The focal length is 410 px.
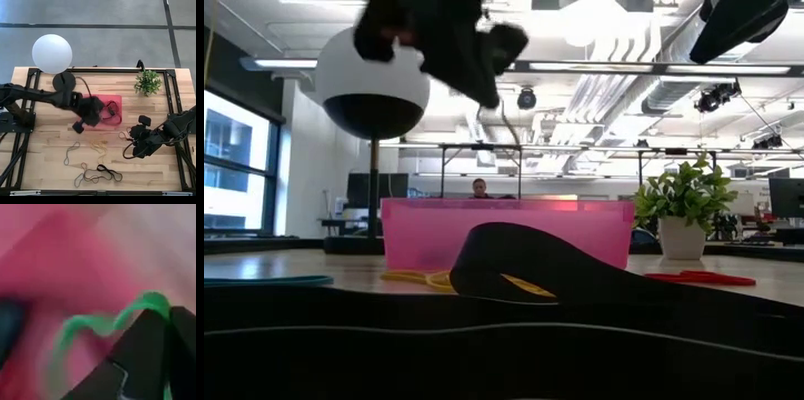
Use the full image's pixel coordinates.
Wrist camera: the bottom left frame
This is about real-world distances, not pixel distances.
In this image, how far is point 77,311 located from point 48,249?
1.97 inches

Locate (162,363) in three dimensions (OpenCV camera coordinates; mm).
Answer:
(12, 11, 75)

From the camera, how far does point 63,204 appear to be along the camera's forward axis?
295 millimetres

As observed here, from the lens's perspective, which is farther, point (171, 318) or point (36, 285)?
point (36, 285)

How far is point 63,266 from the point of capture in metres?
0.292

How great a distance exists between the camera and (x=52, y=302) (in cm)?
29.3

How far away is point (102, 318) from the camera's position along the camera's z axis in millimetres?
280

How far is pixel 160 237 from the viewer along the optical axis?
26.9cm

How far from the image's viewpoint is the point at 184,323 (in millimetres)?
93

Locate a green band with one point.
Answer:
[96, 326]

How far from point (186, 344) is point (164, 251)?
19.1 centimetres

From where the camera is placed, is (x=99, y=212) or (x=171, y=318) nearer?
(x=171, y=318)

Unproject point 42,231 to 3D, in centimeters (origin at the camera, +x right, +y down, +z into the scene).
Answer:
(-4.0, -5.2, 29.9)

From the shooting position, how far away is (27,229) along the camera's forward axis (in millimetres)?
301

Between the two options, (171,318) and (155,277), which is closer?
(171,318)

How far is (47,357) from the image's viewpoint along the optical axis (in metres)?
0.292

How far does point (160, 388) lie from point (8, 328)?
0.229 m

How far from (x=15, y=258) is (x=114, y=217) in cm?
8.1
